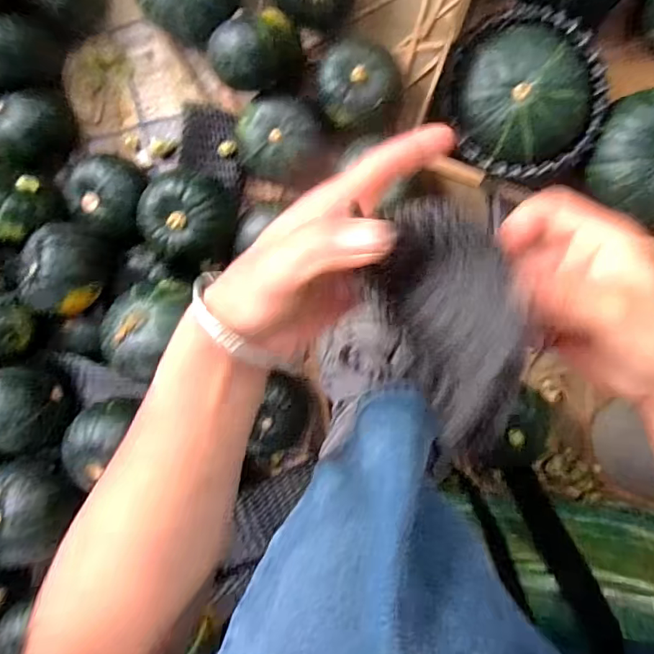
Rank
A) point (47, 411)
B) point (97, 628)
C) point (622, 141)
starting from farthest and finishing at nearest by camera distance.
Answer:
point (47, 411)
point (622, 141)
point (97, 628)

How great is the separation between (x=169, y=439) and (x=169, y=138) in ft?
1.219

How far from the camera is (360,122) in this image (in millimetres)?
456

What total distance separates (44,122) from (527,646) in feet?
1.949

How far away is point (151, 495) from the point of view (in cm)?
27.6

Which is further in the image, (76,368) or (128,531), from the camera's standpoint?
(76,368)

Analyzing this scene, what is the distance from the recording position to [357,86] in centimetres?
42.3

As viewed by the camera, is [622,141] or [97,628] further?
[622,141]

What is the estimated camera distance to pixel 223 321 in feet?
0.797

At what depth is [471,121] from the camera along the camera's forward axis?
32.1cm

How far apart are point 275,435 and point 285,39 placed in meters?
0.390

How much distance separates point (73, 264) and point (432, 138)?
1.210 ft

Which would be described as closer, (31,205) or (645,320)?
(645,320)

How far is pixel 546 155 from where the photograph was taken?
32.3 centimetres

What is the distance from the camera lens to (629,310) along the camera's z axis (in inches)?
8.37

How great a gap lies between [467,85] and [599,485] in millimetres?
453

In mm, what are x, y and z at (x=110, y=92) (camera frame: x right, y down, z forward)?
(-234, -261, 529)

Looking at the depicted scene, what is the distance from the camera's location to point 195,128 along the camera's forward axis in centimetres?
49.2

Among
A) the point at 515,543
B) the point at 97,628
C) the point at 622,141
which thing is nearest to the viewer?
the point at 97,628

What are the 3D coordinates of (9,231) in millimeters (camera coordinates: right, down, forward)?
(-304, -99, 498)

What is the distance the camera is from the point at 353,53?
42.0 centimetres

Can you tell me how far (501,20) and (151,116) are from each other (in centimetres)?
38.3

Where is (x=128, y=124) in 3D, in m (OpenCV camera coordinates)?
(-0.214, -0.227, 0.532)
